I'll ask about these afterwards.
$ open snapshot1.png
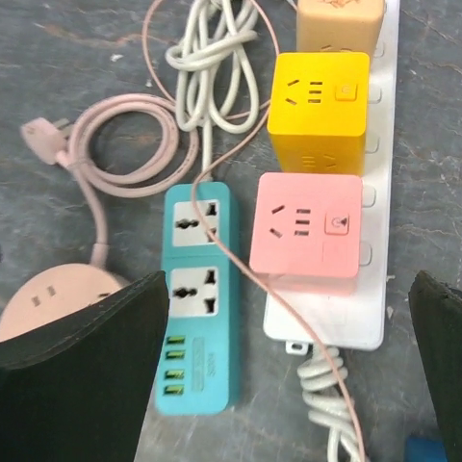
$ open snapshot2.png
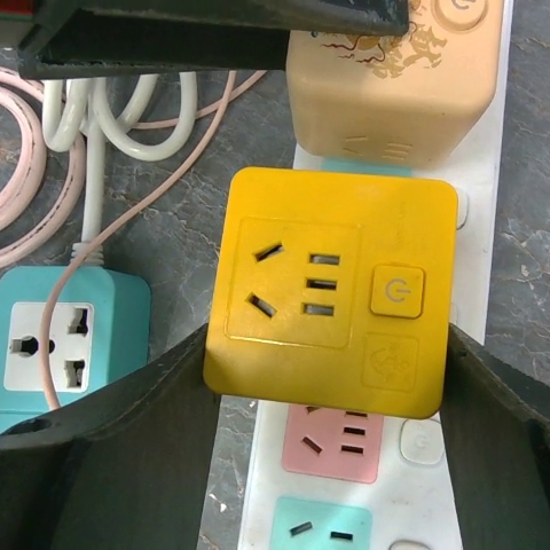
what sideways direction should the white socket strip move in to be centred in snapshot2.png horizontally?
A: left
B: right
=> A
